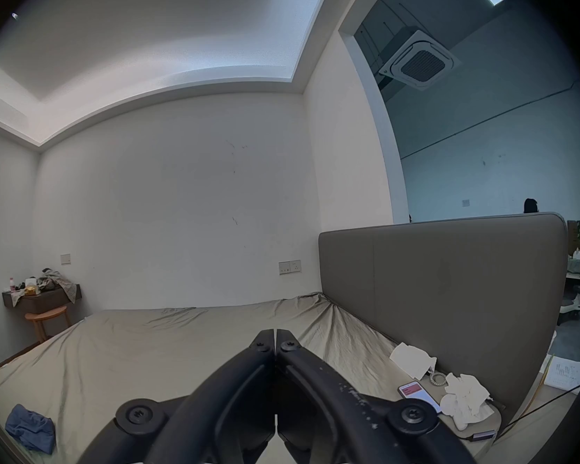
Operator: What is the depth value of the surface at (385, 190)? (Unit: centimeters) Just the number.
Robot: 82.5
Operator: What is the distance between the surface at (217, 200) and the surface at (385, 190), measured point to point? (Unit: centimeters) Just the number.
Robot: 115.8
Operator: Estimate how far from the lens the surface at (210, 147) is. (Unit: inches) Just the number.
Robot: 56.7
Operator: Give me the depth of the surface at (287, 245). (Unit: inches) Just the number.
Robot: 60.5
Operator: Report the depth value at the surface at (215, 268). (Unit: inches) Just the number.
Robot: 55.2
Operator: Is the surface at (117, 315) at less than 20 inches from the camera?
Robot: nope
